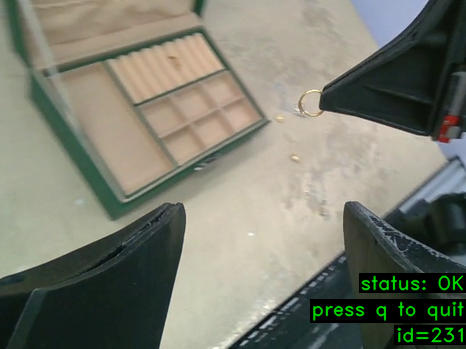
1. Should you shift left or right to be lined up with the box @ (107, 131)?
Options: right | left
left
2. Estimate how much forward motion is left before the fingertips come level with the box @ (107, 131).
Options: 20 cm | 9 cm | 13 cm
20 cm
